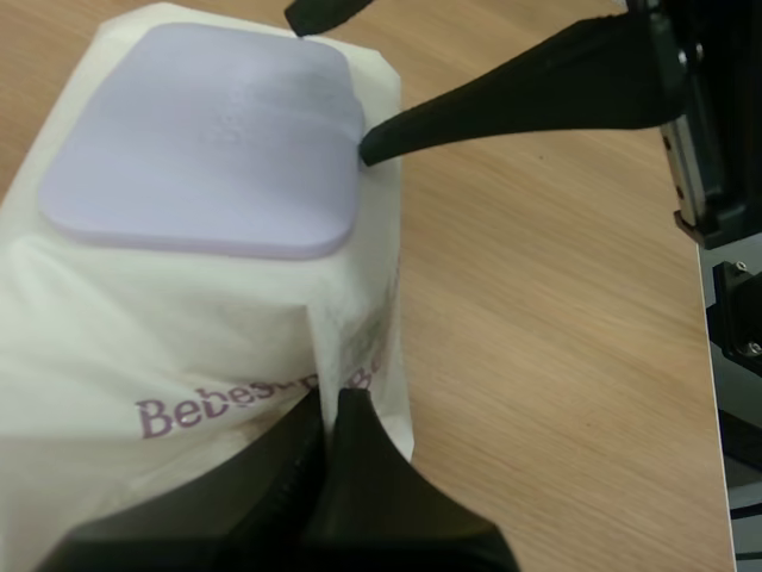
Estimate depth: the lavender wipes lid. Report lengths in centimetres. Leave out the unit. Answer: 13.5
